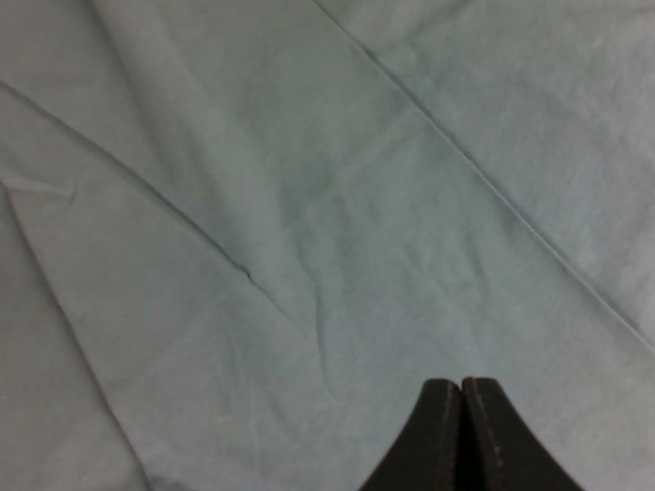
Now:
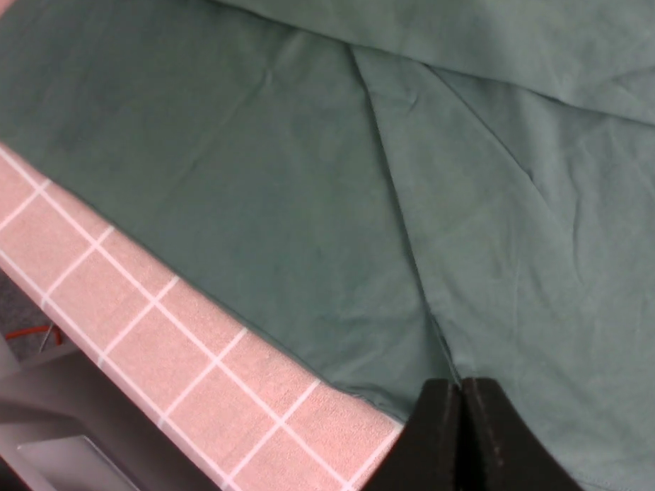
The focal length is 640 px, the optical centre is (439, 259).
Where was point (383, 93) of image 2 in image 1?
[26, 188]
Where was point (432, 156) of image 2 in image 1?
[111, 265]
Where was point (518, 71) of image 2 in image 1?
[208, 129]
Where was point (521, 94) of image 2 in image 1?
[214, 161]
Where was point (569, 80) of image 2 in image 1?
[279, 131]
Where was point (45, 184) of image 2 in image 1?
out of view
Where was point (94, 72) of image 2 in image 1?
out of view
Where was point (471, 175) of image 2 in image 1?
[169, 284]
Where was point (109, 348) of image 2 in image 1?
out of view
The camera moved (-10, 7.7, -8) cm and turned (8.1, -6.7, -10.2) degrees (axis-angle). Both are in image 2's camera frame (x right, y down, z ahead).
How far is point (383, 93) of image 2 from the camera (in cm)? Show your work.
Same point in image 1: (26, 188)
Lens distortion: small
With the camera's turn undone = (26, 188) rotated by (-8.1, 6.7, 10.2) degrees = (139, 220)
Parallax in x = 139 - 383 = -244 px
Pixels from centre = 139 - 439 = -300 px
Depth = (focal length * move right - pixels from centre * move ahead) / parallax = (640 * (-10) - (-300) * (-8)) / (-244) = (-6400 - 2400) / (-244) = -8800 / (-244) = 36.1 cm
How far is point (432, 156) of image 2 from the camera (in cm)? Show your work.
Same point in image 1: (111, 265)
Lens distortion: small
With the camera's turn undone = (111, 265) rotated by (-8.1, 6.7, 10.2) degrees = (195, 304)
Parallax in x = 195 - 432 = -237 px
Pixels from centre = 195 - 439 = -244 px
Depth = (focal length * move right - pixels from centre * move ahead) / parallax = (640 * (-10) - (-244) * (-8)) / (-237) = (-6400 - 1952) / (-237) = -8352 / (-237) = 35.2 cm
